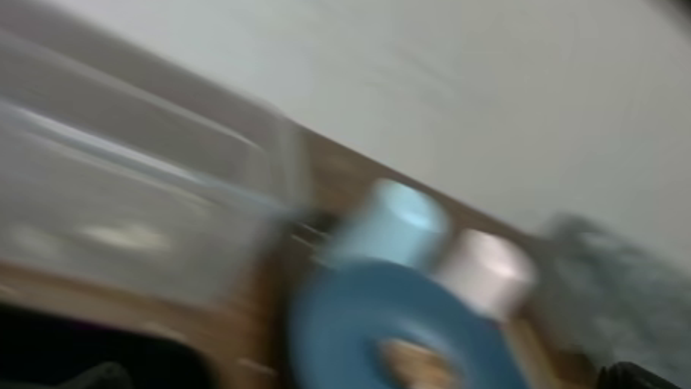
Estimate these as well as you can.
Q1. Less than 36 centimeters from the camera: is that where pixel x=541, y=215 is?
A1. No

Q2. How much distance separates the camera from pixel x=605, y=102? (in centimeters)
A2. 66.4 centimeters from the camera.

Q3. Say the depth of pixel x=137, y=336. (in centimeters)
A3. 22.6 centimeters from the camera.

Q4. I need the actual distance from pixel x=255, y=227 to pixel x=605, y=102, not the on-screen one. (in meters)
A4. That's roughly 0.581 meters.

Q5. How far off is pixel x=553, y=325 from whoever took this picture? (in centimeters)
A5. Close to 55.6 centimeters.

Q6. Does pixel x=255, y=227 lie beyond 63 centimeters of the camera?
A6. No

